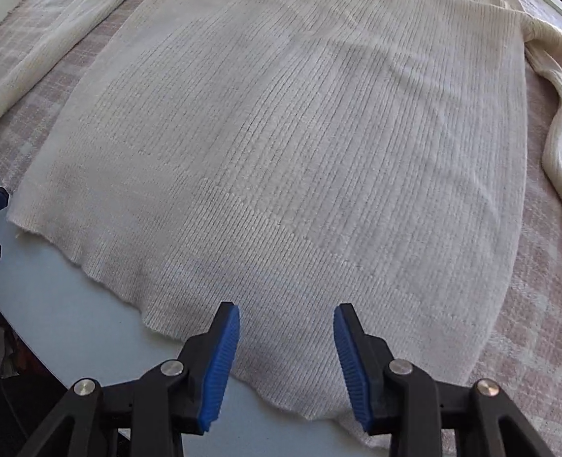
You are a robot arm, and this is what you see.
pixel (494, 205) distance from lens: 12.9 cm
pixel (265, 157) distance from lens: 13.2 cm
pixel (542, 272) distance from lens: 12.0 cm
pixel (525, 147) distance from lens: 14.0 cm
